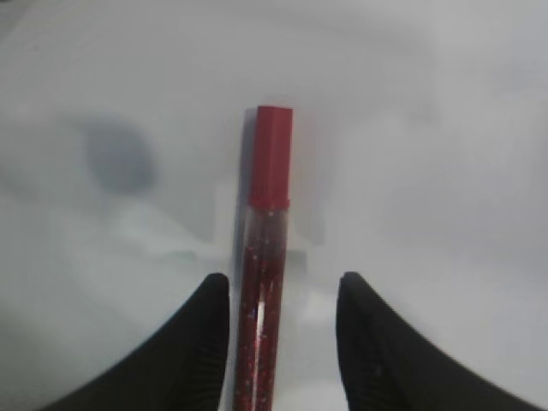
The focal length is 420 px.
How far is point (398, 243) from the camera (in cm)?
14.6
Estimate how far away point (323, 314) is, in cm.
15.1
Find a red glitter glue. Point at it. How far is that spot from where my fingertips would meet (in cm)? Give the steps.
Where the fingertips would meet: at (282, 302), depth ≈ 12.0 cm
Red glitter glue: at (267, 258), depth ≈ 13.9 cm
Forward = object depth − fingertip depth = 13.9 − 12.0 = 1.9 cm
Right of the fingertips ≈ -0.5 cm
Down from the fingertips ≈ -1.0 cm
Total distance = √(forward² + right² + down²) = √(1.9² + (-0.5)² + (-1.0)²) = 2.2 cm
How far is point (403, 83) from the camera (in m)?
0.140
